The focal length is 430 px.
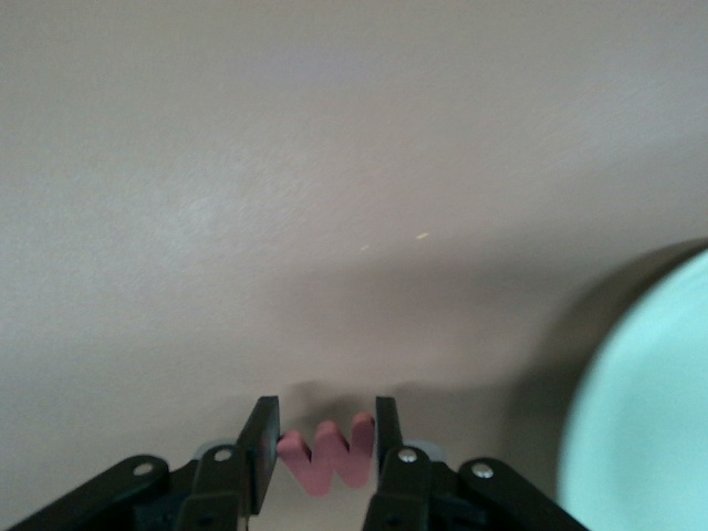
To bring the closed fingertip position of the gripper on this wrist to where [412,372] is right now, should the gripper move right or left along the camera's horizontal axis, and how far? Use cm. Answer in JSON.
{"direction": "right", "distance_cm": 3.3}

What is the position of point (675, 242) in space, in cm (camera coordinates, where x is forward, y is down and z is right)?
(16.9, -1.0, 12.7)

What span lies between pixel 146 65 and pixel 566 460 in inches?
8.69

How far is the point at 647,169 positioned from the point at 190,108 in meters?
0.185

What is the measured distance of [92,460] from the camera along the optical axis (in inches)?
7.16

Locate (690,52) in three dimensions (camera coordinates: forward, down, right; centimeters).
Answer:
(16.6, -8.4, 13.1)

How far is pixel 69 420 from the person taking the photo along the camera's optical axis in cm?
18.1

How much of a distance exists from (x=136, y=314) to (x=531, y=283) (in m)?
0.163

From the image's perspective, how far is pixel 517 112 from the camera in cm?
16.9

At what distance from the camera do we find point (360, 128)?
172mm

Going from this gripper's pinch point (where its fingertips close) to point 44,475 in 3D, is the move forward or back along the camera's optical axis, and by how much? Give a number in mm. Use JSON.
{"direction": "forward", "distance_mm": 19}

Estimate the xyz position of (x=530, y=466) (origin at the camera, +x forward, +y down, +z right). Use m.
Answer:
(0.176, 0.082, 0.072)

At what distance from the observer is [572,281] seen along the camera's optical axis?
0.172 metres

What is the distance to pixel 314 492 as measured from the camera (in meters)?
0.169

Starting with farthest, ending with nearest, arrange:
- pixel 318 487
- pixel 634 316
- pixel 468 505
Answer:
pixel 318 487, pixel 634 316, pixel 468 505

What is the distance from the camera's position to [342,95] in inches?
6.74

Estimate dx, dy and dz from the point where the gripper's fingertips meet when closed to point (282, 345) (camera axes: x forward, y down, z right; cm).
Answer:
(1.3, -2.7, -2.0)

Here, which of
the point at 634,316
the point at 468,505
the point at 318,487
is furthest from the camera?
the point at 318,487

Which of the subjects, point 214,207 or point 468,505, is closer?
point 468,505

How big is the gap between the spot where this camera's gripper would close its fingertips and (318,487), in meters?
0.028

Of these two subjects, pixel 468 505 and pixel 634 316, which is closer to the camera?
pixel 468 505

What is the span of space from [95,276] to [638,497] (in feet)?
0.779

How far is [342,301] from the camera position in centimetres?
17.5

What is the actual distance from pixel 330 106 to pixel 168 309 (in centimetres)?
10.6

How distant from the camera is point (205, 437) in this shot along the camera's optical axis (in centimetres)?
18.0

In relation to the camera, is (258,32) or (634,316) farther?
(258,32)

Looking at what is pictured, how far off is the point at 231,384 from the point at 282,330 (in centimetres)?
3.2
